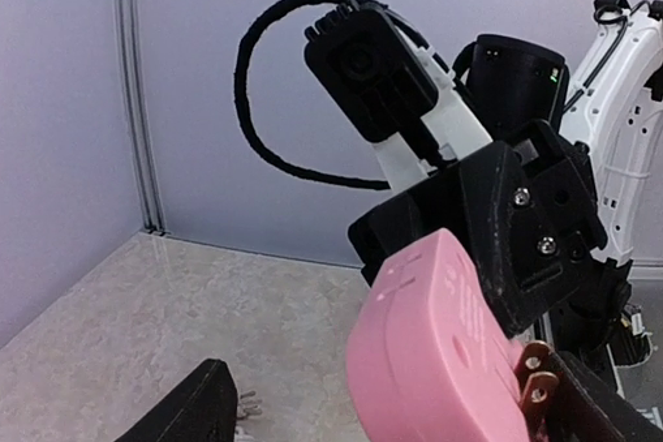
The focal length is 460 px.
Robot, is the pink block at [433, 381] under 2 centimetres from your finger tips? No
